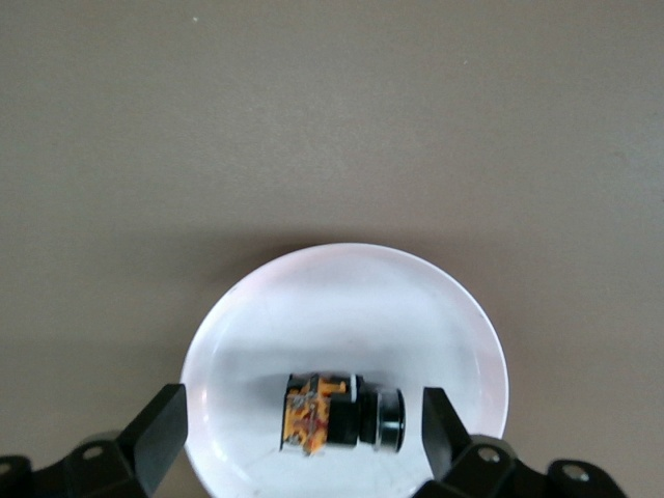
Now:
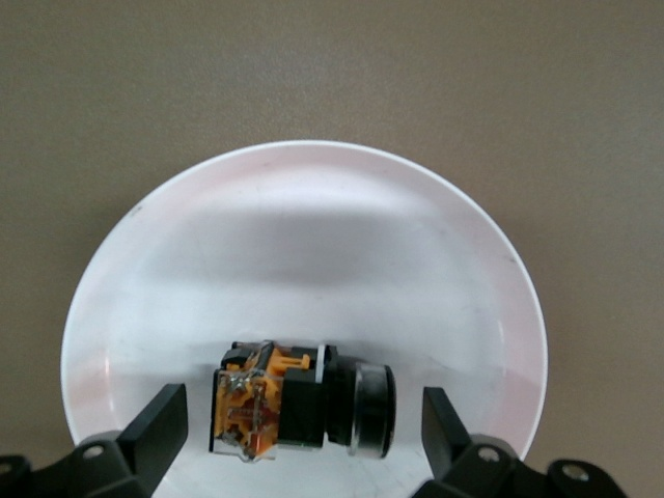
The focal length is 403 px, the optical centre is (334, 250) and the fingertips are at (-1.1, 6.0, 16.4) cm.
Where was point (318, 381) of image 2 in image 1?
[353, 401]
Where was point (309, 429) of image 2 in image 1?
[347, 433]
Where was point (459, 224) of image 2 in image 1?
[444, 290]
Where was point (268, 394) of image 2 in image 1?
[319, 410]
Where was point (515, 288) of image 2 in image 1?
[483, 333]
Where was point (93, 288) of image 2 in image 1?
[202, 340]
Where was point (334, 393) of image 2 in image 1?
[364, 409]
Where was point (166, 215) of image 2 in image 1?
[248, 292]
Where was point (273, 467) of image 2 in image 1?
[321, 461]
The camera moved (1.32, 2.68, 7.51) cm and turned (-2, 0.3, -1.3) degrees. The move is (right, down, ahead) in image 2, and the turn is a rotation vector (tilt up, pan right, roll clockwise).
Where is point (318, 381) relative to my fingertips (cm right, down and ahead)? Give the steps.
In image 1: (353, 401)
Lens distortion: small
With the camera's turn undone = (353, 401) rotated by (2, -0.3, 1.3) degrees = (347, 385)
Disparity in x = 347 - 318 = 29 px
Pixels from centre = 347 - 334 = 13 px
Depth = (focal length * move right - pixels from centre * move ahead) / disparity = (403 * 1.32 - 13 * 7.51) / 29 = (531.96 - 97.63) / 29 = 434.33 / 29 = 15.0 cm
Right of the camera = (x - centre x) * depth / focal length = (318 - 334) * 15.0 / 403 = -0.6 cm
Down from the camera = (y - centre y) * depth / focal length = (381 - 250) * 15.0 / 403 = 4.9 cm
From the fingertips = (right, down, depth) - fingertips = (-0.6, 4.9, 15.0) - (-1.1, 6.0, 16.4) = (0.5, -1.1, -1.4) cm
Would the fingertips close on that exact spot? maybe
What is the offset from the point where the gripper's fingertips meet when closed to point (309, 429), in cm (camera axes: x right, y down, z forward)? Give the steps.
In image 1: (347, 433)
Lens distortion: small
With the camera's turn undone = (347, 433) rotated by (2, -0.3, 1.3) degrees = (341, 416)
Disparity in x = 341 - 309 = 32 px
Pixels from centre = 341 - 334 = 7 px
Depth = (focal length * move right - pixels from centre * move ahead) / disparity = (403 * 1.32 - 7 * 7.51) / 32 = (531.96 - 52.57) / 32 = 479.39 / 32 = 15.0 cm
Right of the camera = (x - centre x) * depth / focal length = (309 - 334) * 15.0 / 403 = -0.9 cm
Down from the camera = (y - centre y) * depth / focal length = (429 - 250) * 15.0 / 403 = 6.7 cm
From the fingertips = (right, down, depth) - fingertips = (-0.9, 6.7, 15.0) - (-1.1, 6.0, 16.4) = (0.2, 0.7, -1.4) cm
Would the fingertips close on that exact spot? yes
